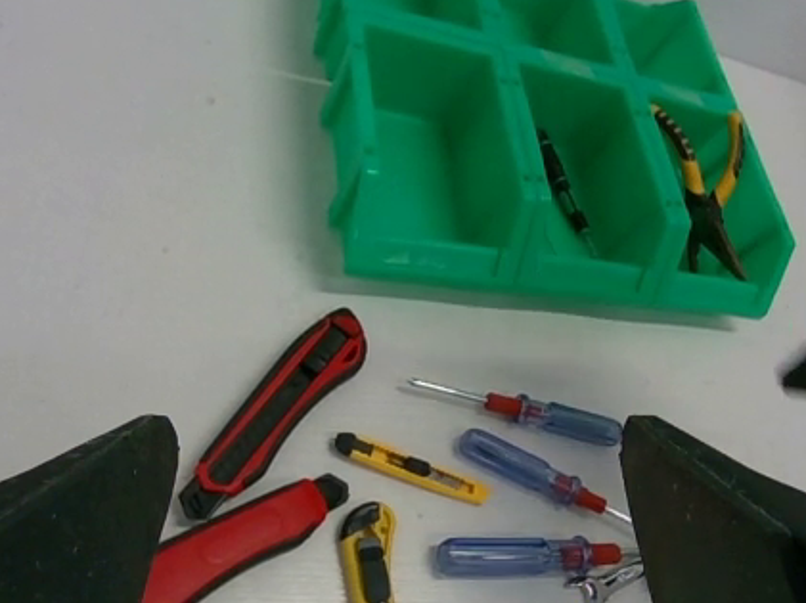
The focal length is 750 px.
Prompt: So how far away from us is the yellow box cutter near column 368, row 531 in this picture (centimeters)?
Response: 41.5 centimeters or so.

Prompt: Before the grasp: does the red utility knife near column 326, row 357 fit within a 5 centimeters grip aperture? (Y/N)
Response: Y

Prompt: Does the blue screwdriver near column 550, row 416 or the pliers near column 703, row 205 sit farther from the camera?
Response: The pliers, by depth.

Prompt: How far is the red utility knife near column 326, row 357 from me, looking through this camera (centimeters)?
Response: 44.2 centimeters from the camera.

